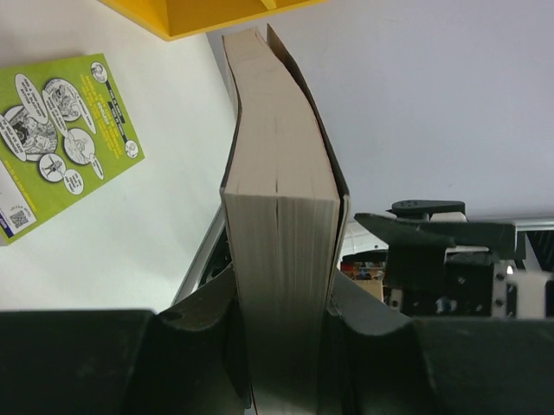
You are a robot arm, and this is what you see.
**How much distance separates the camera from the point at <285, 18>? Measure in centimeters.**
Roughly 64.9cm from the viewpoint.

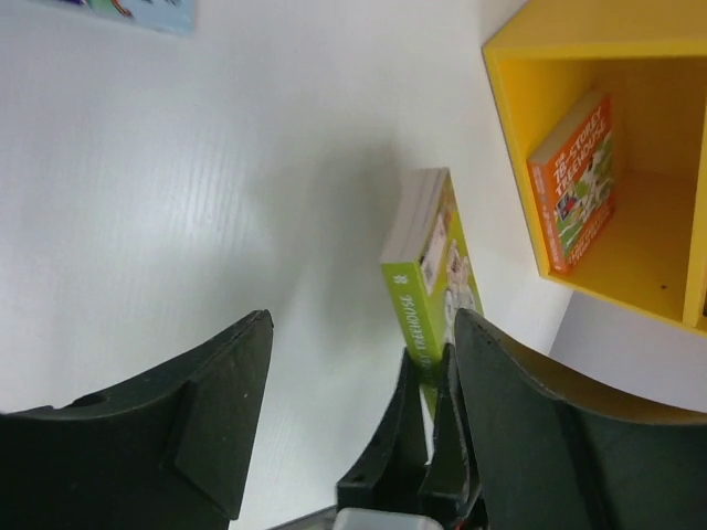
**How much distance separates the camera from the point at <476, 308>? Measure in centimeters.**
Roughly 38.4cm from the viewpoint.

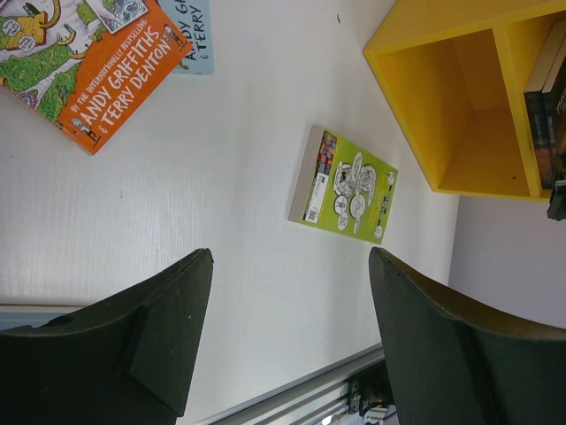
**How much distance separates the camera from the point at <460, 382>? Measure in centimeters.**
Roughly 6.7cm from the viewpoint.

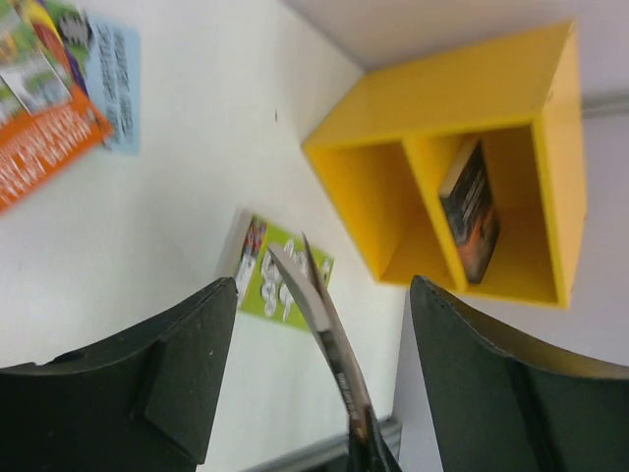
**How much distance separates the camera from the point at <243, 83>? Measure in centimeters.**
Roughly 53.3cm from the viewpoint.

